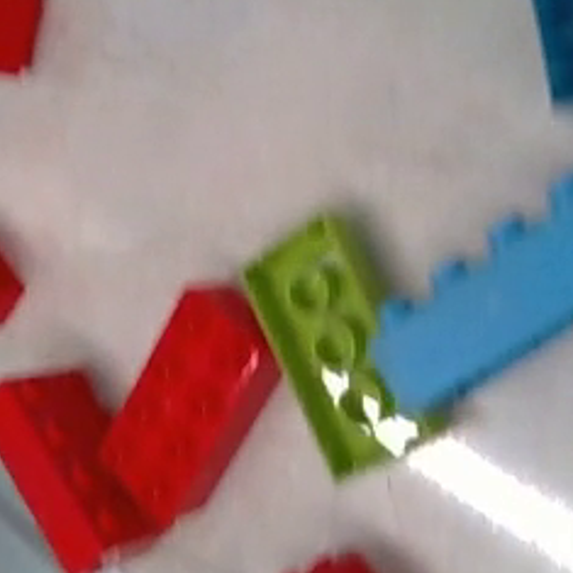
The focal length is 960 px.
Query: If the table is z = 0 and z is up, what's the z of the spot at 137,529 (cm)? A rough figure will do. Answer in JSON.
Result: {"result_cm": 2}
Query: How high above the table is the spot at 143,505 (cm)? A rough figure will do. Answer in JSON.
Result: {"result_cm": 2}
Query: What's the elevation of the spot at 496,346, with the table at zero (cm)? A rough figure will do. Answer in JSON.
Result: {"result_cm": 3}
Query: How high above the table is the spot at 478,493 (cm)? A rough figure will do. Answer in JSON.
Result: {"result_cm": 0}
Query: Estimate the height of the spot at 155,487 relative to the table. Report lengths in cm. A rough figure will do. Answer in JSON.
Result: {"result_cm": 2}
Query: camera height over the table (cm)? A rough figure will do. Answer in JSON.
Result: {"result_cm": 22}
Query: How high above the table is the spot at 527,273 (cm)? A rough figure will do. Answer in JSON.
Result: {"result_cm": 3}
